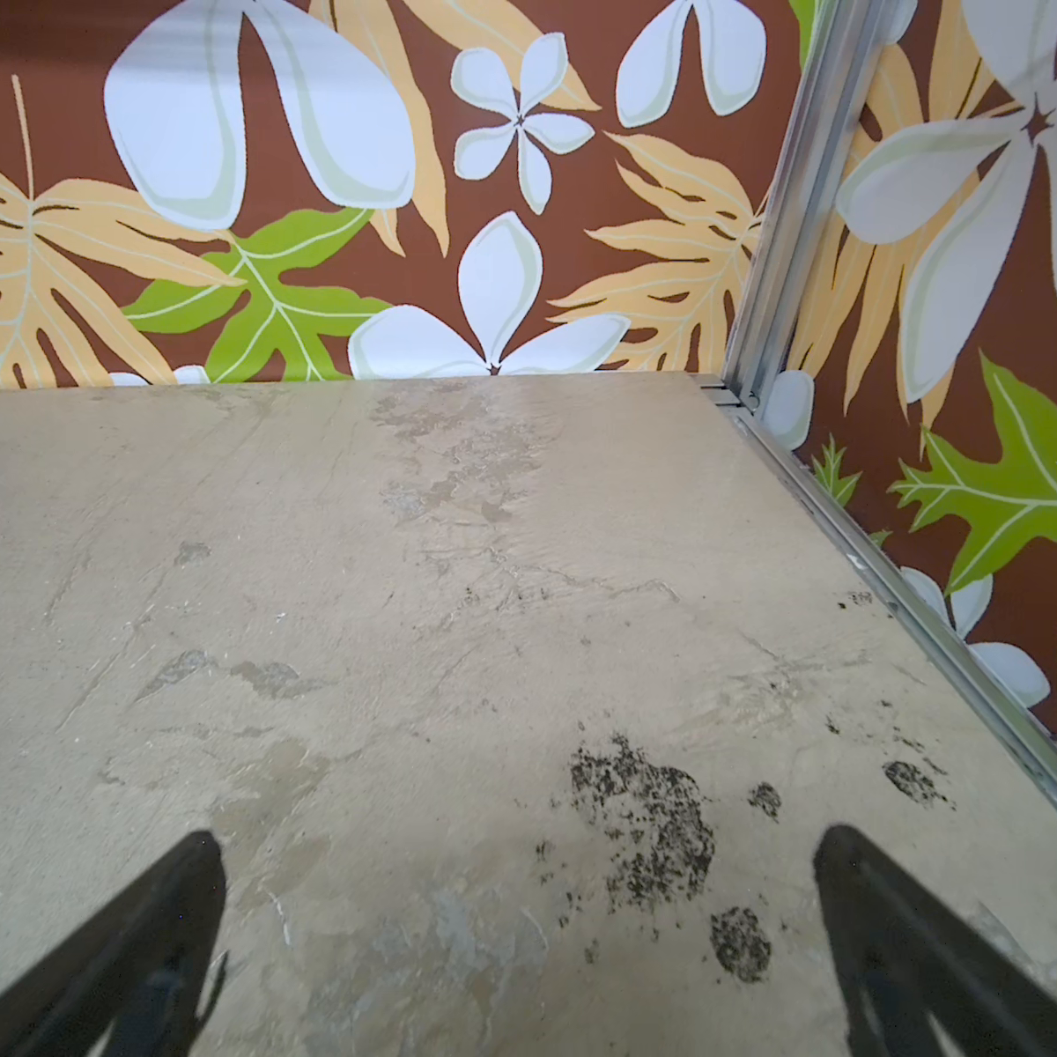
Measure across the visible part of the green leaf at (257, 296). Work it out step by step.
Physical size ≈ 15.6 cm
Edges: (133, 302), (353, 292)
Size in pixels = √((353 − 133)² + (302 − 292)²) = 220 px
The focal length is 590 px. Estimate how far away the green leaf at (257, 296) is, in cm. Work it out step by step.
Depth = focal length × physical size / size in pixels = 590 × 15.6 / 220 = 41.8 cm
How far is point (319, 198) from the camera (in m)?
0.409
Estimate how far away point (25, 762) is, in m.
0.211
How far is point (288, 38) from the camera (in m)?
0.358
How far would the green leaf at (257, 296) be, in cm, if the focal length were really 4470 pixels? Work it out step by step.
Depth = focal length × physical size / size in pixels = 4470 × 15.6 / 220 = 317.0 cm
